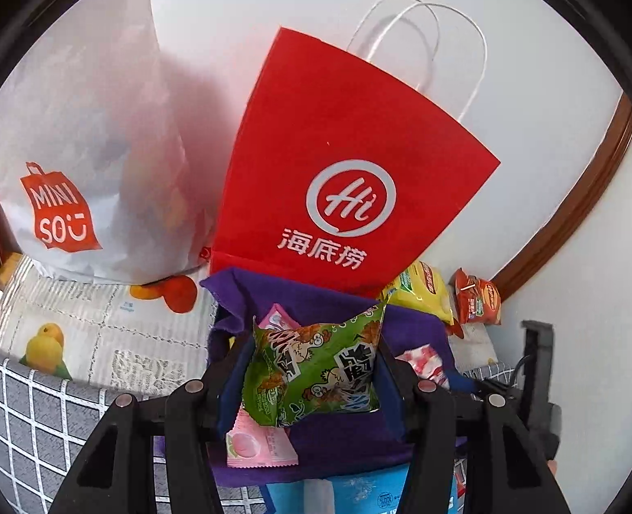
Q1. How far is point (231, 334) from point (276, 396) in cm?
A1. 12.7cm

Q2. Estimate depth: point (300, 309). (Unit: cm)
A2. 29.3cm

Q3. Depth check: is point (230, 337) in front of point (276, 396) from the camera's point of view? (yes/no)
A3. No

